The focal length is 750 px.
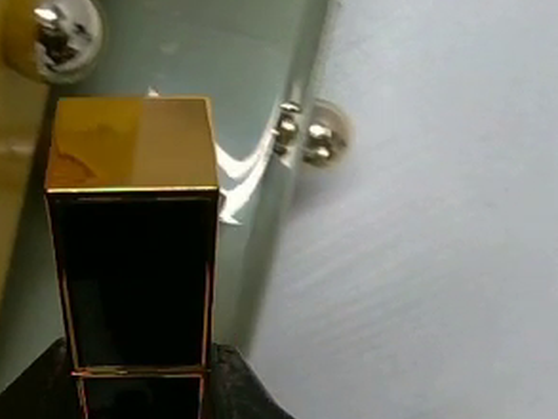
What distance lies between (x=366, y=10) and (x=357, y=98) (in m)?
0.033

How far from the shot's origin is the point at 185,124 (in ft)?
0.388

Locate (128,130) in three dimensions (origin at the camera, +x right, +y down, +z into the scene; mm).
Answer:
(-24, -12, 116)

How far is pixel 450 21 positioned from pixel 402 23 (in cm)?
1.8

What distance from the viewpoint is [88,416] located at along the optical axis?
0.422 feet

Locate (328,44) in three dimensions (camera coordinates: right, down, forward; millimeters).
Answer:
(18, -63, 299)

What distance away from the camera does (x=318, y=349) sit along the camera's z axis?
29.9 centimetres

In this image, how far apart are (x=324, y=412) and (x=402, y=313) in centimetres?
5.0

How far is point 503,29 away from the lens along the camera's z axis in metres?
0.307

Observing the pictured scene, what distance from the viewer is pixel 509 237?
1.009 ft

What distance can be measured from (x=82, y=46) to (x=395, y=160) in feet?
0.556

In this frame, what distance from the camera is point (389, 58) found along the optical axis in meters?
0.303

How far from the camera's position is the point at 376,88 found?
0.302m

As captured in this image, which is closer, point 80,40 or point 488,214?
point 80,40

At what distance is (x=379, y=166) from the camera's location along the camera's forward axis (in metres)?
0.302

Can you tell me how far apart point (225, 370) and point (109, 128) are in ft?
0.146

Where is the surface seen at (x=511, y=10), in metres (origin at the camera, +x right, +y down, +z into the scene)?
(0.087, -0.075, 0.308)

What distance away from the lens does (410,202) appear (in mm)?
303

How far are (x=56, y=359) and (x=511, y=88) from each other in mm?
233
